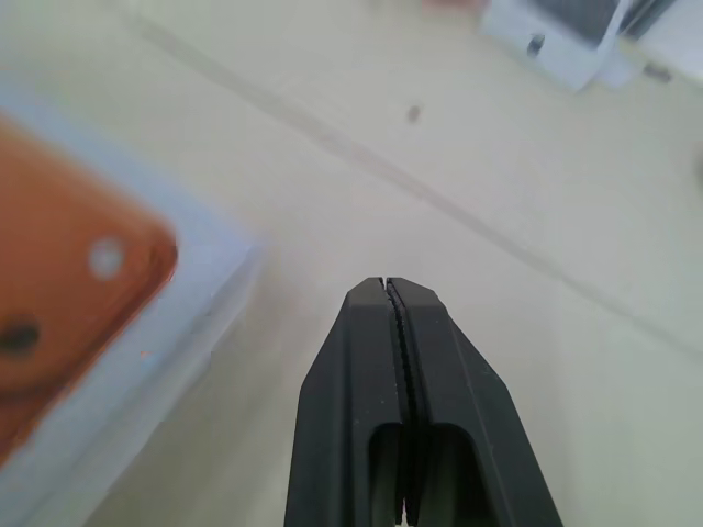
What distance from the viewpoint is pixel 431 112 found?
0.829ft

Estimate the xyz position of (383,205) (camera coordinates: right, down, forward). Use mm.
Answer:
(17, -26, 196)

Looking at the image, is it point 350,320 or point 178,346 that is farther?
point 178,346

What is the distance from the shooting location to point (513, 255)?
0.21 metres

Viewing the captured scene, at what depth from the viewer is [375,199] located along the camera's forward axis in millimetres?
197

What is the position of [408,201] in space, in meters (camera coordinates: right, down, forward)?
(0.029, -0.029, 0.203)

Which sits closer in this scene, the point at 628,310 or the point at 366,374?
the point at 366,374

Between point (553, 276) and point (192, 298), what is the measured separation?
16.6cm

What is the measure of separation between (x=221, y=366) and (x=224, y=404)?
1.1cm

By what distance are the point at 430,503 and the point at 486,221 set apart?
0.17 meters

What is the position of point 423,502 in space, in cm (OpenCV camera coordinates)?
(1.1, 3.5, 6.3)

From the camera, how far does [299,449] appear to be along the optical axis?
5.8cm

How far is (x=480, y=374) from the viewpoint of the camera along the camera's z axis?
6.6 centimetres

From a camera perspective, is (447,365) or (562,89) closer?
(447,365)

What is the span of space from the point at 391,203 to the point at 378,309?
0.13 metres

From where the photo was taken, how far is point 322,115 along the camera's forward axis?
0.22 metres

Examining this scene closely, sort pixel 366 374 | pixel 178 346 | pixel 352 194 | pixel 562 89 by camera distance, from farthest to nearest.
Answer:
pixel 562 89 → pixel 352 194 → pixel 178 346 → pixel 366 374

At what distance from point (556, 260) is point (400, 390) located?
18.1cm

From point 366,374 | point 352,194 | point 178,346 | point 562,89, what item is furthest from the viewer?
point 562,89

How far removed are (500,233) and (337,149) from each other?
8.9 cm

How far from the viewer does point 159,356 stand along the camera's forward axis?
4.61 inches

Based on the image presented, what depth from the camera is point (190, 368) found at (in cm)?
12.0

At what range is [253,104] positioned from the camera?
20.5cm
